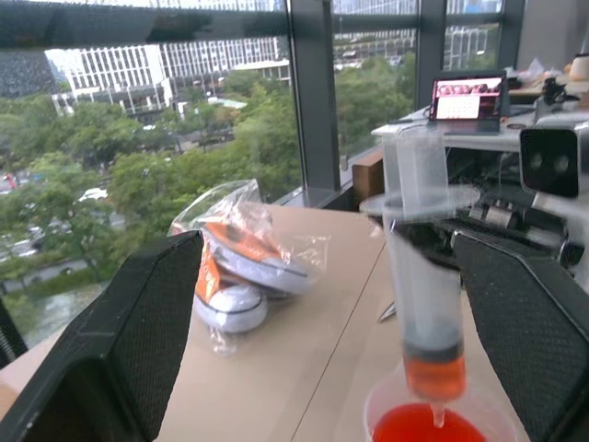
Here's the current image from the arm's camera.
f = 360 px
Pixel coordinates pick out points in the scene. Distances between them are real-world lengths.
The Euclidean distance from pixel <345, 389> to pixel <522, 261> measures 34.2 centimeters.
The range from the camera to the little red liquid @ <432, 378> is 22.0 centimeters.
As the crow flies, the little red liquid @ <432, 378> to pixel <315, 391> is 18.6 centimeters.
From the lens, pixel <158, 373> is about 7.0 centimeters away.
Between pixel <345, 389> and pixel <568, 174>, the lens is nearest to pixel <568, 174>.
